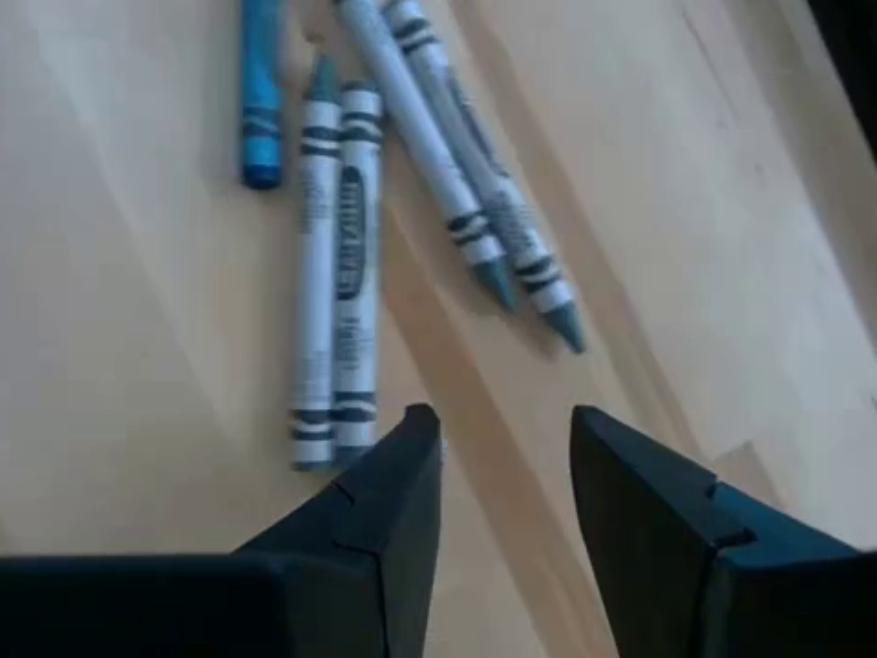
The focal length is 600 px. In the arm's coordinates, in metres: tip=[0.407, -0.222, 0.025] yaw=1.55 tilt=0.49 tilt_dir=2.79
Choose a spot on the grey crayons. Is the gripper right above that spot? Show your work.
Grey crayons: at (342, 256)
Spot straight below the gripper: (481, 421)
Offset right in the image ≈ -0.032 m
Offset up in the image ≈ 0.035 m
Image right, in the arm's axes = (cos(yaw), sin(yaw)) = (cos(1.55), sin(1.55)) = (0.021, 1.000)
Image up, in the arm's axes = (-sin(yaw), cos(yaw)) = (-1.000, 0.021)
Move = offset right × image right + offset up × image up = -0.032 × (0.021, 1.000) + 0.035 × (-1.000, 0.021) = (-0.036, -0.031) m
New position = tip + move = (0.407, -0.222) + (-0.036, -0.031) = (0.371, -0.253) m
Distance to move = √((-0.036)² + (-0.031)²) = 0.048 m
Lined up (within 0.02 m)? 0.048 ≥ 0.02, so no
